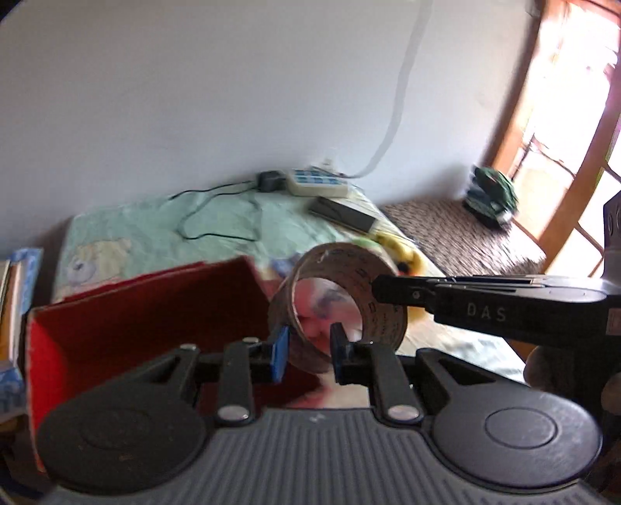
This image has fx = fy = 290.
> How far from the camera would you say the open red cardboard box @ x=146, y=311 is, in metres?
The open red cardboard box @ x=146, y=311 sits about 0.301 m away.
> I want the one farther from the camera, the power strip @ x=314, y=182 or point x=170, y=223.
The farther one is the power strip @ x=314, y=182.
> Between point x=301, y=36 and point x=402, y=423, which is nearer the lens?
Point x=402, y=423 is the nearer one.
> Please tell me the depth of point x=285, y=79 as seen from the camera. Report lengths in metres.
It's 0.596 m away.
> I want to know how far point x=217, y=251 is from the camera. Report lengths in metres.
About 0.523 m.
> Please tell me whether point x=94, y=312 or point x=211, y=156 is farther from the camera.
Point x=211, y=156, I'd say.
